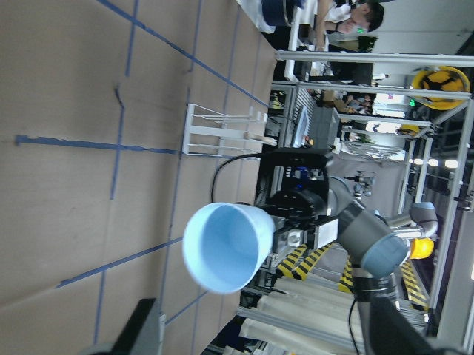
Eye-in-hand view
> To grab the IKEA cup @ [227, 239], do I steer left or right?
Left.
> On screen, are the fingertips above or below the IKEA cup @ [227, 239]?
Below.
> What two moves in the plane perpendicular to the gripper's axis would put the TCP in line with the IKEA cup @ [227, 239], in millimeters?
Left: 24 mm, then down: 27 mm.
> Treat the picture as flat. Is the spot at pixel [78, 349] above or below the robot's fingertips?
Below.
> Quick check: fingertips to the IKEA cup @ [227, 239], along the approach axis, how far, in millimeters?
Approx. 195 mm.
